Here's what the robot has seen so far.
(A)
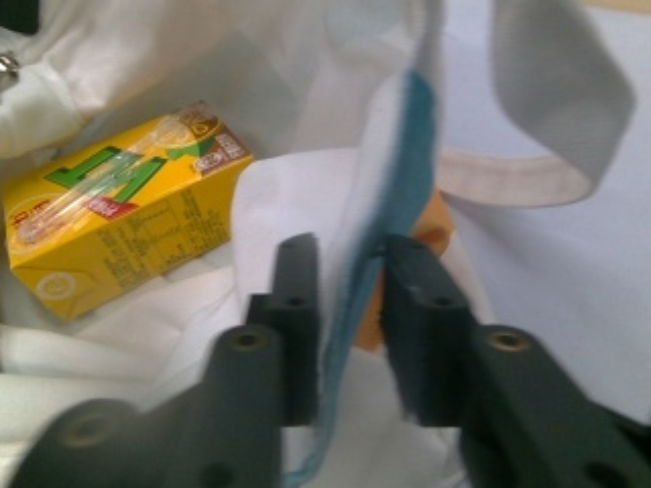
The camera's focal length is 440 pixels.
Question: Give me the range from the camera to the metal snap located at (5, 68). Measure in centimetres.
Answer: 19.4cm

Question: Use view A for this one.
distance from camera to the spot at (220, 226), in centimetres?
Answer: 20.5cm

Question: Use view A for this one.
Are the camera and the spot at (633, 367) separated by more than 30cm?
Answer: no

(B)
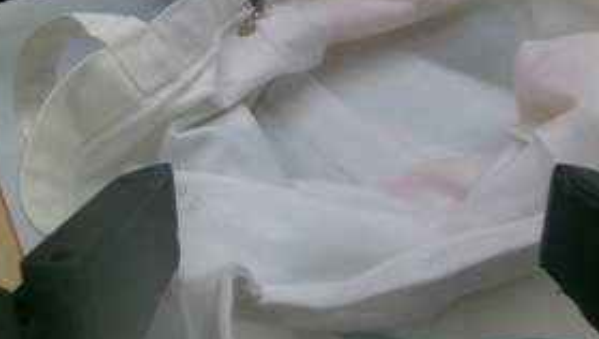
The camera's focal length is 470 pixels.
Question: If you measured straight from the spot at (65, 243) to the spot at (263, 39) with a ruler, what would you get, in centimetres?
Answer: 21.8cm

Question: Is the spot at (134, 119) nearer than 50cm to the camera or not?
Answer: yes

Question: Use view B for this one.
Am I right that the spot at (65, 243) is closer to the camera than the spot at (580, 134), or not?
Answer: yes

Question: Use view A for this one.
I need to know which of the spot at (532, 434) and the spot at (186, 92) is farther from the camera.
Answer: the spot at (186, 92)

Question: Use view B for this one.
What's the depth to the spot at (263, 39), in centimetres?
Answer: 27.0cm

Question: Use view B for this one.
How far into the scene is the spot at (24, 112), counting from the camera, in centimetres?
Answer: 25.6cm

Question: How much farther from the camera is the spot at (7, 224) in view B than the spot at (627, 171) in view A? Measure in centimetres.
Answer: 4.2cm

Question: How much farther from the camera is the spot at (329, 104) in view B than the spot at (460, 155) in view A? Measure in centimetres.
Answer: 6.1cm

